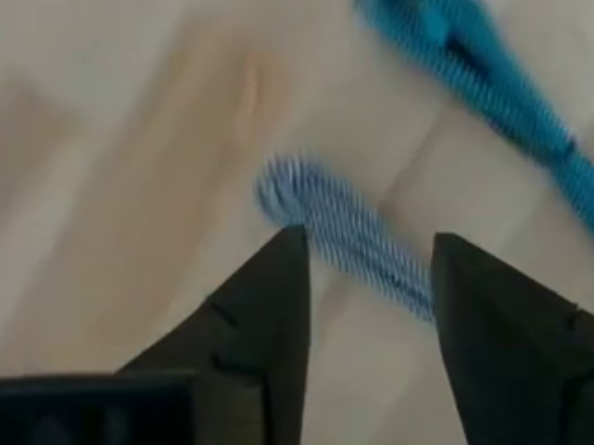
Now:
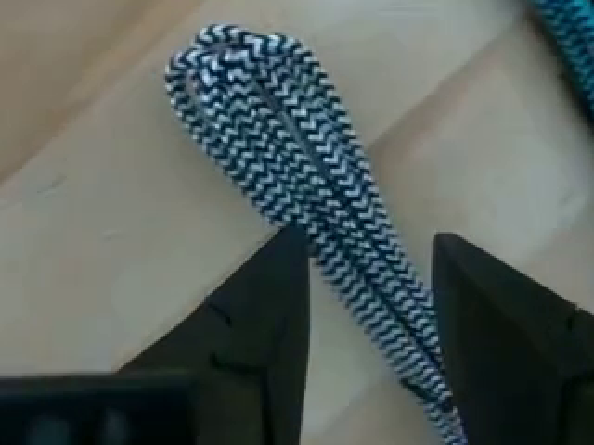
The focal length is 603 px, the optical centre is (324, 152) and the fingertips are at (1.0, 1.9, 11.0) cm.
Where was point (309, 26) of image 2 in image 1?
[319, 146]
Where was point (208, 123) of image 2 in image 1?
[277, 217]
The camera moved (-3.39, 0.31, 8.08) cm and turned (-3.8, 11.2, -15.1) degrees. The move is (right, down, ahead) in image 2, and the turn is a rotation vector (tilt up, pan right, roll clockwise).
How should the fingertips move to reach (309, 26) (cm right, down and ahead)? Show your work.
Match in image 1: (319, 146)
Lens distortion: small
With the camera's turn undone = (319, 146) rotated by (3.8, -11.2, 15.1) degrees = (208, 89)
Parallax in x = 208 - 309 = -101 px
Pixels from centre = 208 - 324 = -116 px
Depth = (focal length * move right - pixels from centre * move ahead) / parallax = (603 * (-3.39) - (-116) * 8.08) / (-101) = (-2044.17 - (-937.28)) / (-101) = -1106.89 / (-101) = 11.0 cm
Right of the camera = (x - centre x) * depth / focal length = (309 - 324) * 11.0 / 603 = -0.3 cm
Down from the camera = (y - centre y) * depth / focal length = (26 - 152) * 11.0 / 603 = -2.3 cm
Offset = (right, down, depth) - fingertips = (-0.3, -2.3, 11.0) - (1.0, 1.9, 11.0) = (-1.3, -4.2, 0.0) cm
Would the fingertips close on that exact spot? no
